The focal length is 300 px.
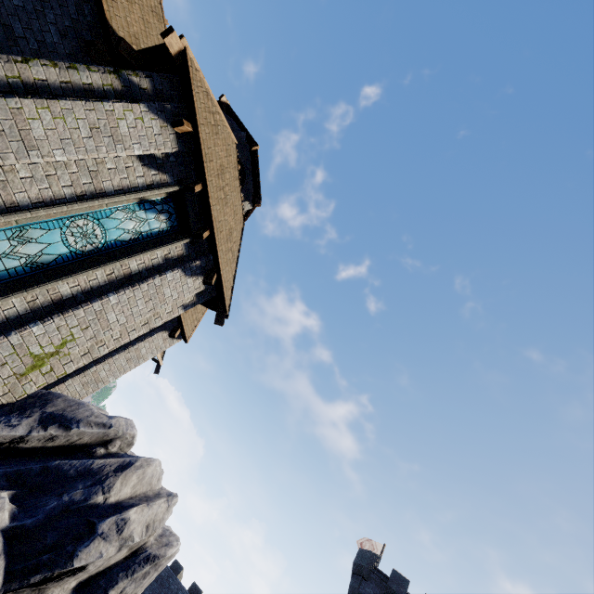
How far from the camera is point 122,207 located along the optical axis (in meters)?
6.98

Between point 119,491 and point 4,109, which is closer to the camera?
point 4,109

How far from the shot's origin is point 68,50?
752 centimetres

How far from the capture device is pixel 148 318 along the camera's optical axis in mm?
8133

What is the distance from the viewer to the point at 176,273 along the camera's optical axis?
8.21 meters

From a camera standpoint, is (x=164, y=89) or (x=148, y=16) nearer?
(x=164, y=89)

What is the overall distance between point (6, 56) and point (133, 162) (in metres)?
2.33

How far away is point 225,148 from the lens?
959cm

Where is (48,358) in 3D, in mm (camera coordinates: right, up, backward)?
(-5247, -1305, -6277)

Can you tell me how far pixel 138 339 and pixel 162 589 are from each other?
91.9 ft

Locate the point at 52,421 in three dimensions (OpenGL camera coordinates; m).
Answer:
(-5.26, -2.68, -6.39)

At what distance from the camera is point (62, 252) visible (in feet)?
20.6

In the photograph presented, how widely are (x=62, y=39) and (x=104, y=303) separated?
6.70 meters

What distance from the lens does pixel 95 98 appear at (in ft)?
19.1

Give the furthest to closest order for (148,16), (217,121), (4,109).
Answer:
1. (148,16)
2. (217,121)
3. (4,109)

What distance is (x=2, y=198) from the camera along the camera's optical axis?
519 centimetres

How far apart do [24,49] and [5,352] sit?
697 centimetres

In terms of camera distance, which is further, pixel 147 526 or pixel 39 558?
pixel 147 526

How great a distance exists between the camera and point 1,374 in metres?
5.71

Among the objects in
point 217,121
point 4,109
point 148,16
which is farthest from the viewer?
point 148,16

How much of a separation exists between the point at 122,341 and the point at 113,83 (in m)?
5.78

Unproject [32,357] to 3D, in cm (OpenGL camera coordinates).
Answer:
(-538, -124, -605)

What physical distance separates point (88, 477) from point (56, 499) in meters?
0.66
